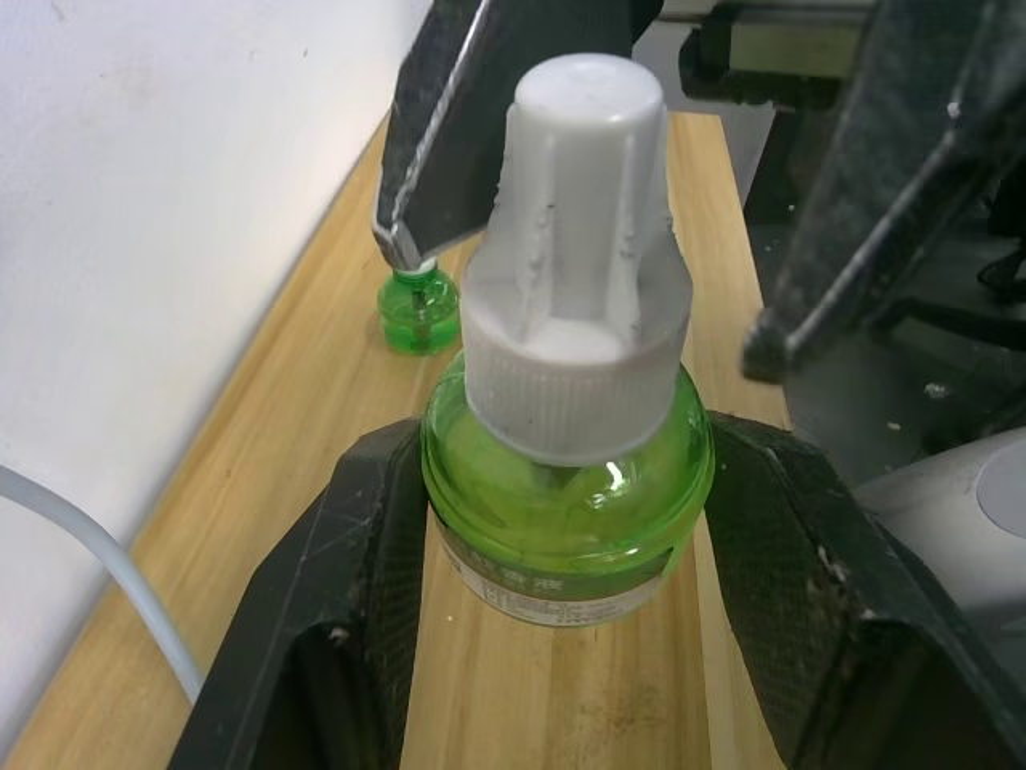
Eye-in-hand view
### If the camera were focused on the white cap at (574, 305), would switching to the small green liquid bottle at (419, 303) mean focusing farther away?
Yes.

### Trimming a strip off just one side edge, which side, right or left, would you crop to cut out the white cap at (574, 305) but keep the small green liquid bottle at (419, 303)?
Right.

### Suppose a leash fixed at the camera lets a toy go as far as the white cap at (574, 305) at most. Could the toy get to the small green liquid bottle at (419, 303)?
No.

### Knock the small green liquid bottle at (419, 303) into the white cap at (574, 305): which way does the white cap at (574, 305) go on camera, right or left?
Right.

